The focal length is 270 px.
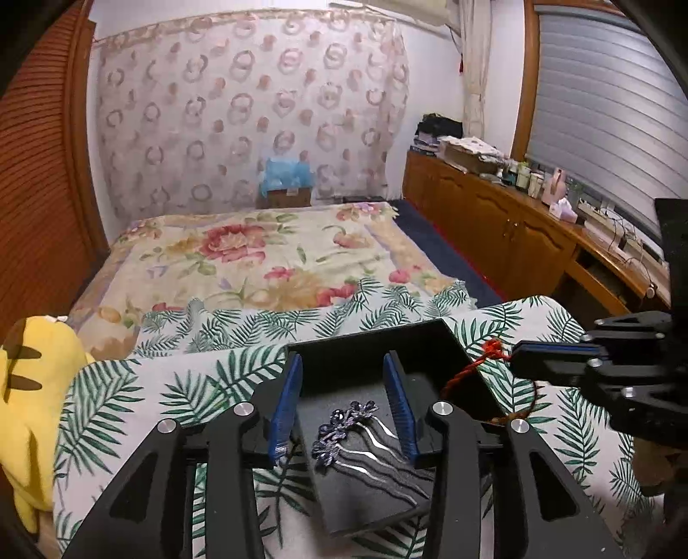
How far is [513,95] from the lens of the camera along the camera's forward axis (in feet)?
3.910

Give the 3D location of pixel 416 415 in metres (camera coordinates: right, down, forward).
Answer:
(0.023, 0.039, 0.076)

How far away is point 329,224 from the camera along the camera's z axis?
1118 millimetres

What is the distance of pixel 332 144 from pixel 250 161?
1.997ft

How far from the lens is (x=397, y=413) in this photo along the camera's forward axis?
0.089 m

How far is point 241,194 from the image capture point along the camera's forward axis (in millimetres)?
1737

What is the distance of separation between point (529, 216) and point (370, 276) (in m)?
0.962

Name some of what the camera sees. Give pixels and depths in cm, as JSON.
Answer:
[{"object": "hairpins", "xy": [343, 425], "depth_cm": 17.3}, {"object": "black tray", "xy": [434, 339], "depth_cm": 20.7}]

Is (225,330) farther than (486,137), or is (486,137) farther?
(486,137)

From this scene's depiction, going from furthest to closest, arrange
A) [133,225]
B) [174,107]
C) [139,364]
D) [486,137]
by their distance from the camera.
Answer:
[486,137] > [174,107] > [133,225] > [139,364]

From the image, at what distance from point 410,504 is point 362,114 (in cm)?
208.3

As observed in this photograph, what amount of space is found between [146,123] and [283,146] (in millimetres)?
1050

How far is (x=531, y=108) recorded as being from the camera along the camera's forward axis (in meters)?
1.133

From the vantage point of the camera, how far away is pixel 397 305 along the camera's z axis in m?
0.616

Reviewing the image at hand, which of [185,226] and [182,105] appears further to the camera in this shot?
[182,105]

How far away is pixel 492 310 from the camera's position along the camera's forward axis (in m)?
0.303

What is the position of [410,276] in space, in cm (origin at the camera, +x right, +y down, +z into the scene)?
(22.2, -5.5, 85.9)

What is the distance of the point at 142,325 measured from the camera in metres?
0.551
